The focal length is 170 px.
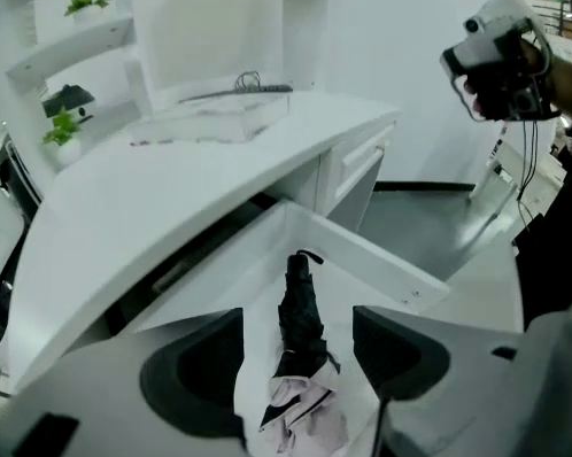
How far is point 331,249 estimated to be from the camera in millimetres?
293

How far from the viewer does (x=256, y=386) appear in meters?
0.186

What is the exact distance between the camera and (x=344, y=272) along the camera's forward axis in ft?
0.980

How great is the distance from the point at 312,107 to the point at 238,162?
0.297 m

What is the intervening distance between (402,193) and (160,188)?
184.6 cm

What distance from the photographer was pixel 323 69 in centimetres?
61.0

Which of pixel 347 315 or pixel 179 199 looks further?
pixel 347 315

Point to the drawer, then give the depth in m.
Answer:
(385, 266), 0.231 m

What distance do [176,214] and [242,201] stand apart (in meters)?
0.050

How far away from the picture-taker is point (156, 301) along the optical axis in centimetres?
18.5

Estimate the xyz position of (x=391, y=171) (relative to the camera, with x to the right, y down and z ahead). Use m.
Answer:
(0.907, -0.495, 1.311)

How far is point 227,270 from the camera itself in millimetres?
255

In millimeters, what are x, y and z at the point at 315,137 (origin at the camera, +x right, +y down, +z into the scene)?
(35, -112, 195)

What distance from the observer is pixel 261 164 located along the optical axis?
148mm

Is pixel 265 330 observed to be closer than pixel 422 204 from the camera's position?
Yes

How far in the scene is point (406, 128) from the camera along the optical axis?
3.305 feet

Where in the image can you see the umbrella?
(298, 309)

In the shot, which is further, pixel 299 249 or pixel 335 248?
pixel 299 249

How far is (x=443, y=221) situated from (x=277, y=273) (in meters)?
1.726
